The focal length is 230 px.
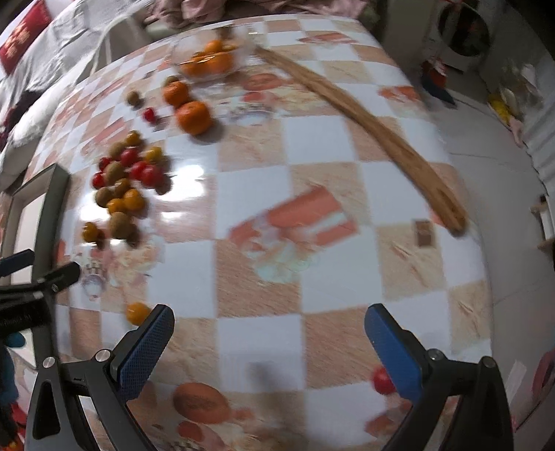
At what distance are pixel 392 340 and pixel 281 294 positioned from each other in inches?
3.89

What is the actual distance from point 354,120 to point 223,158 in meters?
0.14

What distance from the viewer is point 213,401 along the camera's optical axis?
13.5 centimetres

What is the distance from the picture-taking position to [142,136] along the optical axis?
0.754 feet

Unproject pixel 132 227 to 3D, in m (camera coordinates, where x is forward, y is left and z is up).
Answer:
(0.183, 0.137, 0.000)

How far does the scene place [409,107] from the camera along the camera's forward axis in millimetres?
218

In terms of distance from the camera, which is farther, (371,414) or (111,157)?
(111,157)

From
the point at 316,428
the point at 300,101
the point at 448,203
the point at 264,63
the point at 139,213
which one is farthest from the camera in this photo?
the point at 264,63

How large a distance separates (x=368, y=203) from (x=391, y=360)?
0.14m

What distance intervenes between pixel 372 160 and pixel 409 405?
0.738ft

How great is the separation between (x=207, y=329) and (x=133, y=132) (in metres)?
0.23

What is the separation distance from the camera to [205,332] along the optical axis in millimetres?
156

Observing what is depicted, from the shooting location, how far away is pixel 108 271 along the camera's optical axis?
0.579ft

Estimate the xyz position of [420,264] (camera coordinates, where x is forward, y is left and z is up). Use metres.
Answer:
(0.161, -0.121, -0.031)

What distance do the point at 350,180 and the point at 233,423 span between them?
0.755 feet

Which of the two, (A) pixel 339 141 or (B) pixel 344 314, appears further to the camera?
(A) pixel 339 141

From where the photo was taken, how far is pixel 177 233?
18.4 centimetres

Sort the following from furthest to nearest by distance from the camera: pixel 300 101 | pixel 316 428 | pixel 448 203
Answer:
pixel 300 101 → pixel 448 203 → pixel 316 428

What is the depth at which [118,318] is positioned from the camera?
161mm

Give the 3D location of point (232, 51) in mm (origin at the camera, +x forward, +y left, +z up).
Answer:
(207, 50, 208)

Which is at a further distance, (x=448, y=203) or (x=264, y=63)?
(x=264, y=63)

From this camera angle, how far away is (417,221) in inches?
6.84

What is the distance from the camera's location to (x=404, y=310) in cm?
15.1
